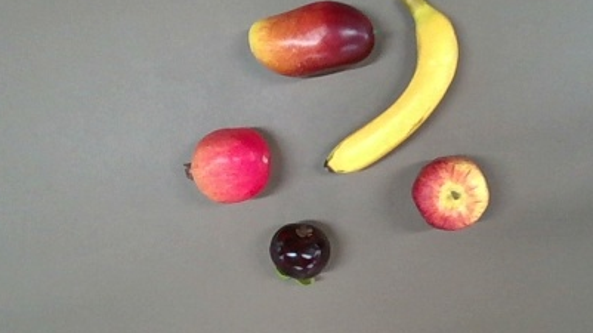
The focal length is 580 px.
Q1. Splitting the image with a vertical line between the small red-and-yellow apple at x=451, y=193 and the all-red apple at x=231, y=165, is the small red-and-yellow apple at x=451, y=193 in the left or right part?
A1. Right.

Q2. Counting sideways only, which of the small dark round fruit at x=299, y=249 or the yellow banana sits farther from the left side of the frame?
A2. The yellow banana.

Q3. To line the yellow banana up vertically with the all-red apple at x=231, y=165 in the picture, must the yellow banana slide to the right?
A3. No.

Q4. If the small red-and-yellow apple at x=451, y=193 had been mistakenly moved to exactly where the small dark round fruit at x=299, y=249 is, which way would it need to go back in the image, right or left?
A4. Right.

